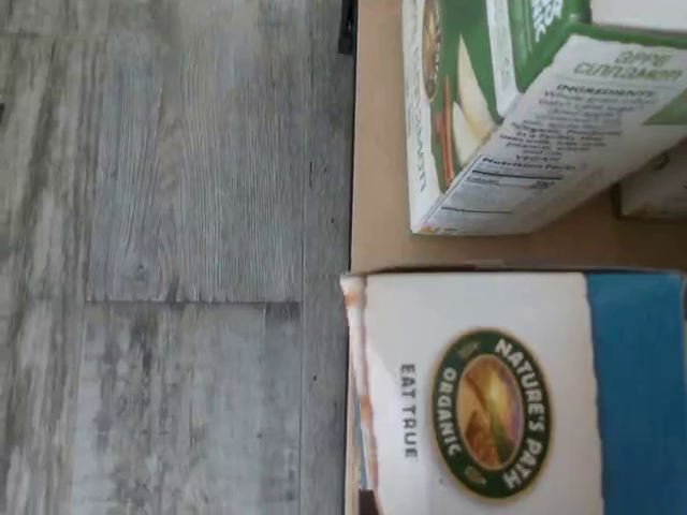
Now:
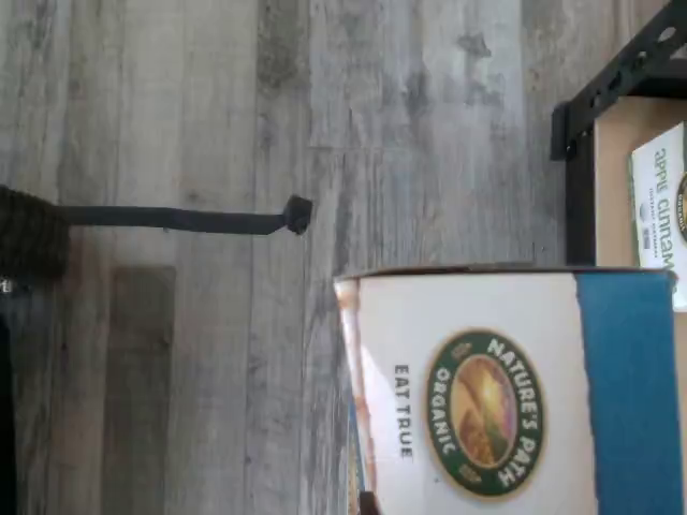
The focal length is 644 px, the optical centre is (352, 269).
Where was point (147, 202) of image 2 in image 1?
out of view
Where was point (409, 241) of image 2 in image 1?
[136, 158]
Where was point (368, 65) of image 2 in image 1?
out of view
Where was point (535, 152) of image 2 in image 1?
[318, 43]
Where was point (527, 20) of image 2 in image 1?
out of view
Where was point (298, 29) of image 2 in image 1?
out of view
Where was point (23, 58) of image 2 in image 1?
out of view
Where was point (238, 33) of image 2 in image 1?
out of view
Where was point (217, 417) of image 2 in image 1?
out of view
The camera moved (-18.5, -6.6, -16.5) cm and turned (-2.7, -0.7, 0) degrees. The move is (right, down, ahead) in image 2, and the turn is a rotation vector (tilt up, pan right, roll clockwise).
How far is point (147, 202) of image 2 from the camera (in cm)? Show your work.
In image 1: out of view, so can't triangulate
Depth by eye ≈ 58.0 cm
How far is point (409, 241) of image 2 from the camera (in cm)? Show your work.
In image 1: (136, 158)
Lens distortion: small
With the camera's turn undone = (136, 158) rotated by (2.7, 0.7, 0) degrees = (143, 127)
Shift in x = 143 - 409 = -266 px
Pixels from centre = 143 - 352 = -209 px
Depth = (focal length · move right - pixels from centre · move ahead) / shift = (644 · (-18.5) - (-209) · (-16.5)) / (-266) = (-11914 - 3448.5) / (-266) = -15362.5 / (-266) = 57.8 cm
